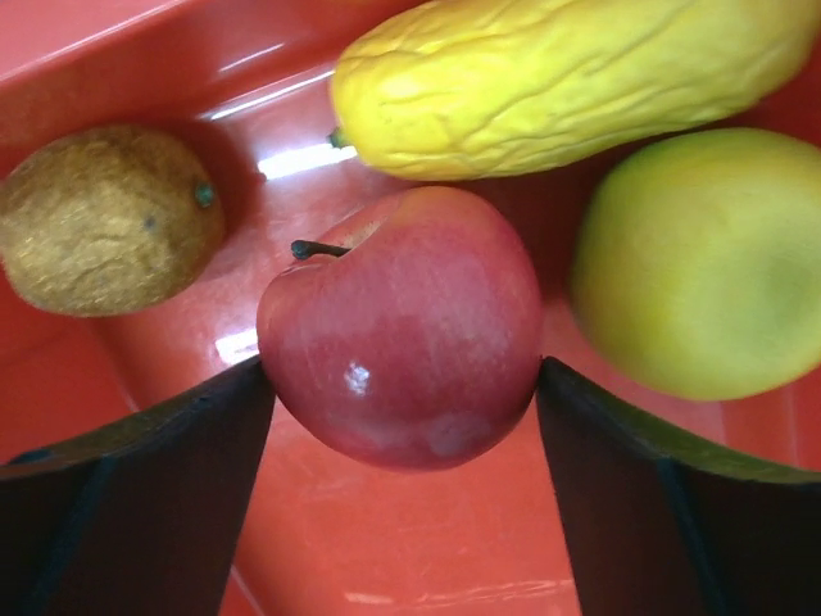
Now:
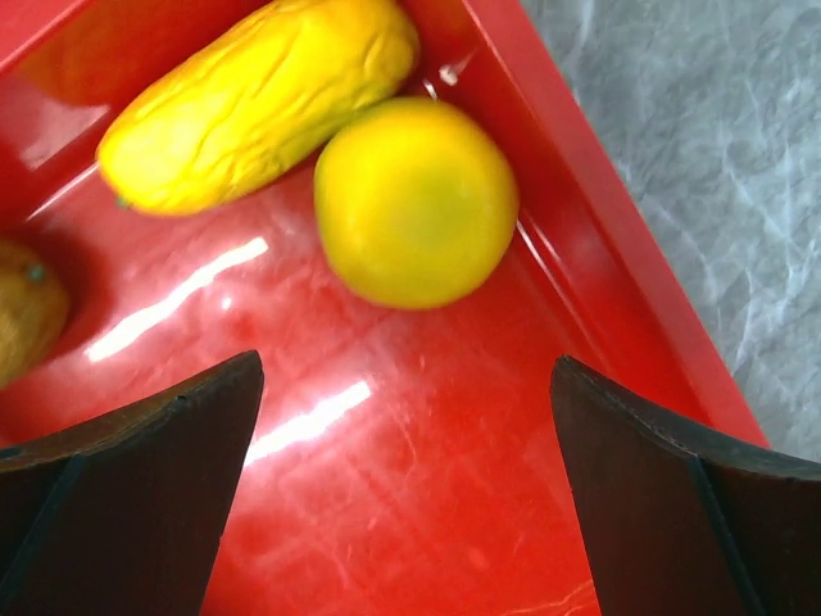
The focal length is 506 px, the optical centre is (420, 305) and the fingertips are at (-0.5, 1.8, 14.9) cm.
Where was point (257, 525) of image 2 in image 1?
[338, 514]
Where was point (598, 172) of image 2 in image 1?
out of view
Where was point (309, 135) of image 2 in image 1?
[615, 137]
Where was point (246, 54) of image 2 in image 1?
[609, 10]
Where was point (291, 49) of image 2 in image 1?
[674, 23]
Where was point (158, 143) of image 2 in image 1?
[436, 95]
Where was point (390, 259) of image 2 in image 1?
[690, 355]
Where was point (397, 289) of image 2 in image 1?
[669, 380]
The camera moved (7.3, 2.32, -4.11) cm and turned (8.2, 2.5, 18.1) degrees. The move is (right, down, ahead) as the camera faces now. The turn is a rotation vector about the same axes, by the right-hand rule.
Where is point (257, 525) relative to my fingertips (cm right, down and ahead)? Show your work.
In image 1: (338, 514)
Lens distortion: small
Without the rotation = (338, 514) rotated by (-8.2, -2.5, -18.1) degrees = (395, 626)
Shift in x = 395 − 257 = 138 px
Pixels from centre = 395 − 420 = -25 px
Depth = (focal length × move right − pixels from centre × move ahead) / shift = (506 × 7.3 − (-25) × (-4.11)) / 138 = (3693.8 − 102.75) / 138 = 3591.05 / 138 = 26.0 cm
Right of the camera ≈ -8.5 cm
Down from the camera ≈ 11.4 cm
Offset = (right, down, depth) − fingertips = (-8.5, 11.4, 26.0) − (-0.5, 1.8, 14.9) = (-8.0, 9.6, 11.1) cm
Would closing now pinch that exact spot? no
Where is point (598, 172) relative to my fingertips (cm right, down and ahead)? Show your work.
In image 1: out of view, so can't triangulate
Estimated depth ≈ 14.8 cm
Right of the camera = (x − centre x) × depth / focal length = (598 − 420) × 14.8 / 506 = 5.2 cm
Down from the camera = (y − centre y) × depth / focal length = (172 − 305) × 14.8 / 506 = -3.9 cm
Offset = (right, down, depth) − fingertips = (5.2, -3.9, 14.8) − (-0.5, 1.8, 14.9) = (5.7, -5.7, -0.1) cm
Would closing now pinch that exact spot? no
